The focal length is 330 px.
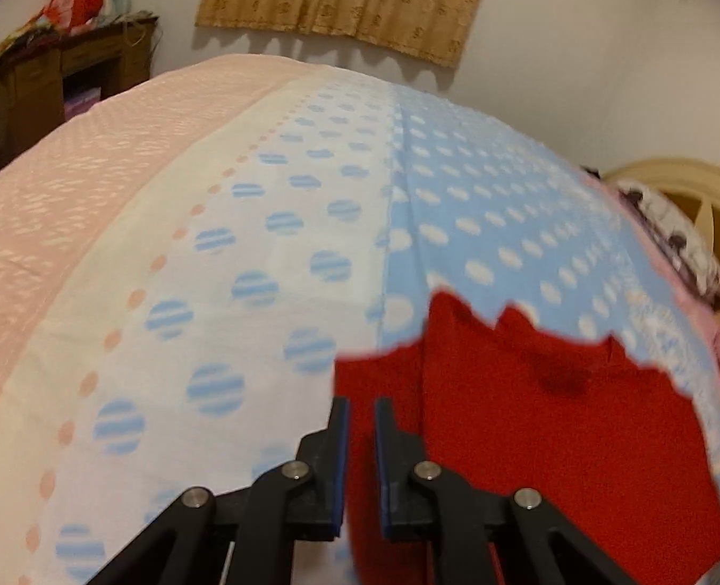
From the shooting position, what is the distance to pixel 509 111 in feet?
5.25

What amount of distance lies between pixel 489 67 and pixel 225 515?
81.50 inches

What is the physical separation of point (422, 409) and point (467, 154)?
18.98 inches

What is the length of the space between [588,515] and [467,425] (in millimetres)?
112

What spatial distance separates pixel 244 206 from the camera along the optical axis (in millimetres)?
243

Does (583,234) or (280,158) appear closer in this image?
(280,158)

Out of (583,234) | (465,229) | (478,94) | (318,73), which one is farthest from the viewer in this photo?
(478,94)

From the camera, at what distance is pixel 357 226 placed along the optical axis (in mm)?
259

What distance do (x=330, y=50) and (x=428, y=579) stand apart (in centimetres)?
200.3

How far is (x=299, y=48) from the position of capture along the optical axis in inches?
56.15

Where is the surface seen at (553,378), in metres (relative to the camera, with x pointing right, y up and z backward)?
(0.139, -0.058, -0.198)

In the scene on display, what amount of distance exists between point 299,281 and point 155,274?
0.10 m

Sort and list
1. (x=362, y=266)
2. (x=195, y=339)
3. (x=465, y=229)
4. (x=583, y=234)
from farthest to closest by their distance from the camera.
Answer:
(x=583, y=234) → (x=465, y=229) → (x=362, y=266) → (x=195, y=339)

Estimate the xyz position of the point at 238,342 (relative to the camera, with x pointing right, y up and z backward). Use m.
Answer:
(-0.065, -0.026, -0.165)

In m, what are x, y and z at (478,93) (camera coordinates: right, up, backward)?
(0.676, 1.177, -1.551)

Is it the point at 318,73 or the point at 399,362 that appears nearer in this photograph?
the point at 399,362

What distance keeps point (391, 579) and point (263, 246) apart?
211 millimetres

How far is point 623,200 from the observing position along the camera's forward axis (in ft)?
2.95

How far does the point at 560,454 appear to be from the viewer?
158 mm

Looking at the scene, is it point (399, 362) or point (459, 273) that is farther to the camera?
point (459, 273)

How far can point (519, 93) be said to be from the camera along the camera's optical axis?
1500 millimetres

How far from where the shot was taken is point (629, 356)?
25.0 cm

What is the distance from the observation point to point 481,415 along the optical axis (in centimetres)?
16.1
